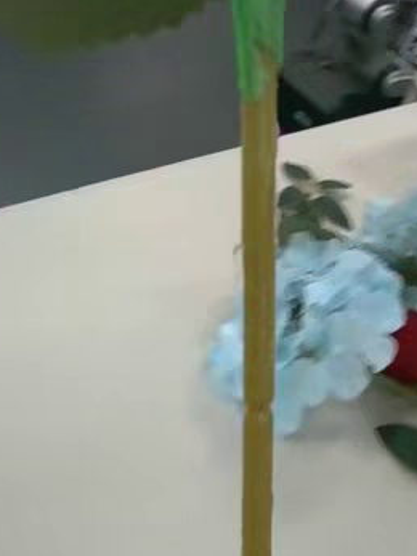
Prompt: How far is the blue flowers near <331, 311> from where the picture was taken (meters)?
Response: Depth: 0.45 meters.

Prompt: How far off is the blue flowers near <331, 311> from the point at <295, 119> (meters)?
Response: It's about 2.20 meters.

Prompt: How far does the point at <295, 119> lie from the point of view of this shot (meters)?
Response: 2.54 meters or so.

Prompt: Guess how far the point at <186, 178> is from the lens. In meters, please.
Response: The point at <186, 178> sits about 0.70 meters away.

